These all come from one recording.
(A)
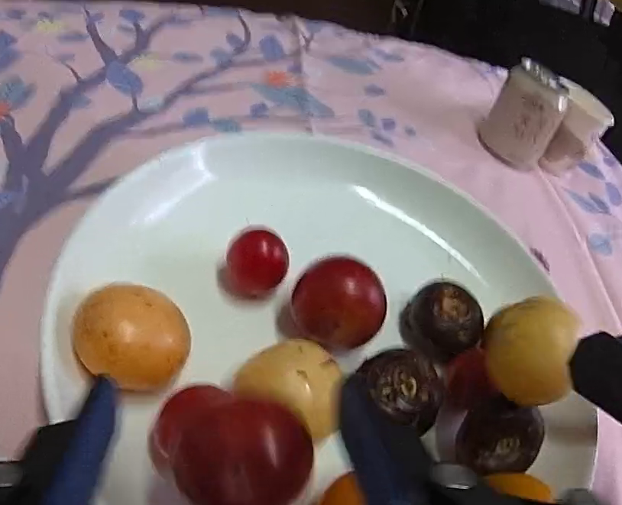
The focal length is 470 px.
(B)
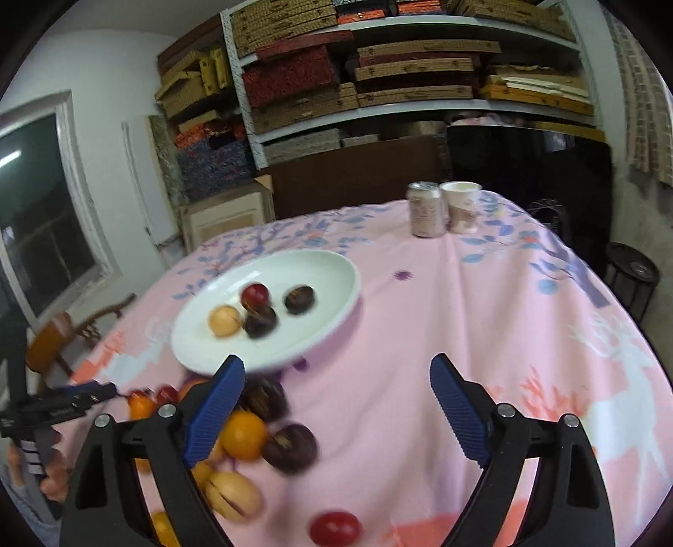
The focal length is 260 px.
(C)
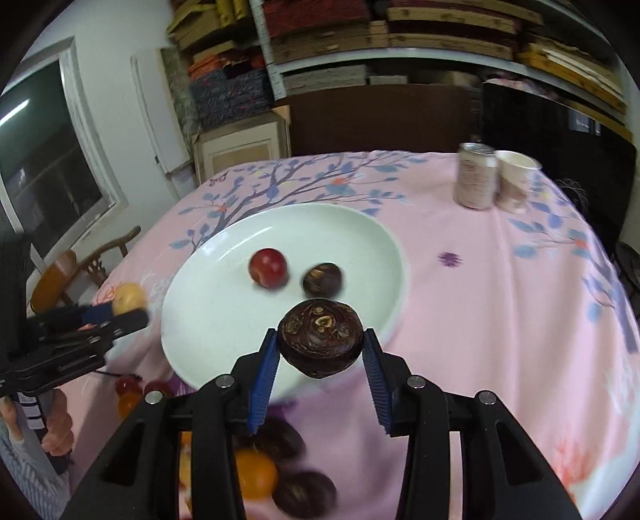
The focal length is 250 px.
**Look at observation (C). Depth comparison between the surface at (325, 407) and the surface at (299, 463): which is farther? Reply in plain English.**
Between the surface at (325, 407) and the surface at (299, 463), the greater distance from the camera belongs to the surface at (325, 407).

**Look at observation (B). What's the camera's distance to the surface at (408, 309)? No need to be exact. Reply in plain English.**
Measured from the camera, the surface at (408, 309) is 29 cm away.

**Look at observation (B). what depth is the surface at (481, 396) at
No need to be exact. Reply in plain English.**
The distance between the lens and the surface at (481, 396) is 7 cm.

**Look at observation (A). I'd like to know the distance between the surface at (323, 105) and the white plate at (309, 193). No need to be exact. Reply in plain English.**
Measured in 3D, the distance from the surface at (323, 105) to the white plate at (309, 193) is 14 cm.

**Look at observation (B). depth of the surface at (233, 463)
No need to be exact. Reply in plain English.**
The z-distance from the camera to the surface at (233, 463) is 17 cm.

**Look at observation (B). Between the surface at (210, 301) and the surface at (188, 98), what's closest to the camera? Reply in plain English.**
Of the surface at (188, 98) and the surface at (210, 301), the one nearer the lens is the surface at (210, 301).

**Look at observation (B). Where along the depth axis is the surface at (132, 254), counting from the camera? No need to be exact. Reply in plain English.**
Seen from the camera, the surface at (132, 254) lies at a depth of 109 cm.

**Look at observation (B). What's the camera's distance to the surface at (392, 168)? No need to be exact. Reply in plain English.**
The depth of the surface at (392, 168) is 107 cm.

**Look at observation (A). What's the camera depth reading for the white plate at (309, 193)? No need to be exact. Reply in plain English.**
The camera's distance to the white plate at (309, 193) comes out to 27 cm.

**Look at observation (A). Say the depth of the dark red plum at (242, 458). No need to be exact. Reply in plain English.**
The z-distance from the camera to the dark red plum at (242, 458) is 13 cm.

